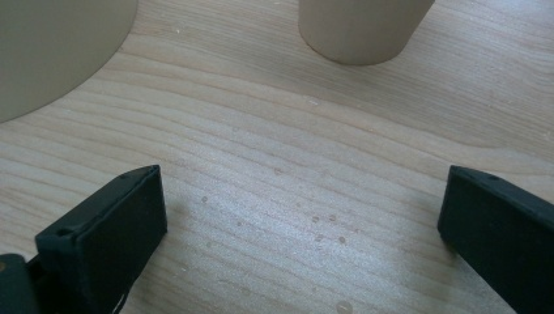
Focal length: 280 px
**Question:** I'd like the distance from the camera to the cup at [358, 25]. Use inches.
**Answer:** 4.3

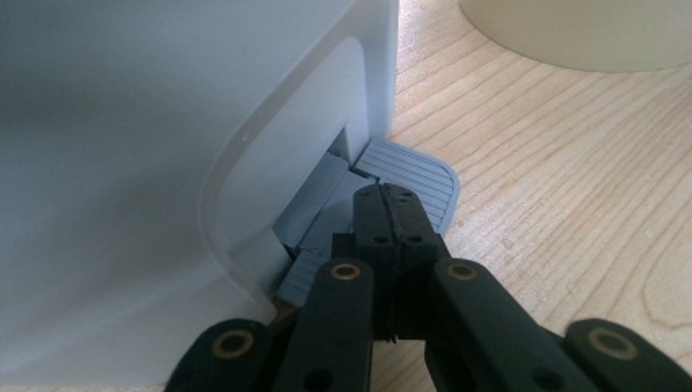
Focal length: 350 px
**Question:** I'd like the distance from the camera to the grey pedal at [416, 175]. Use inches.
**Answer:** 5.1

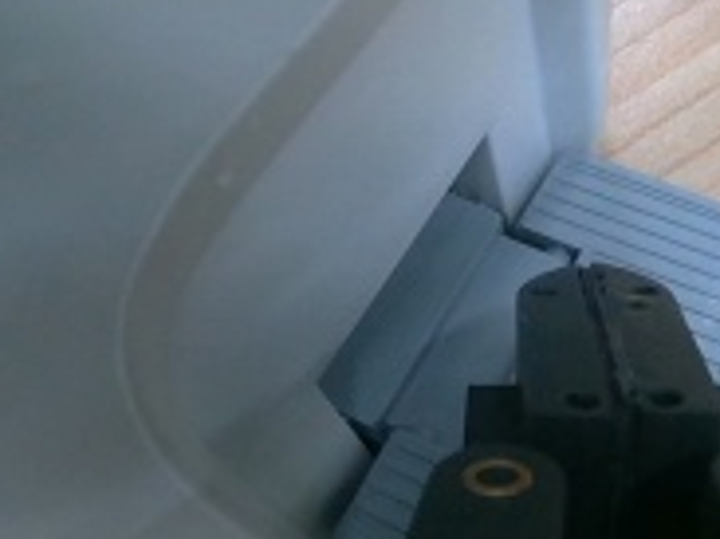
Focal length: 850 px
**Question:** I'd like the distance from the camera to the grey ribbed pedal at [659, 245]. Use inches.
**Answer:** 4.9

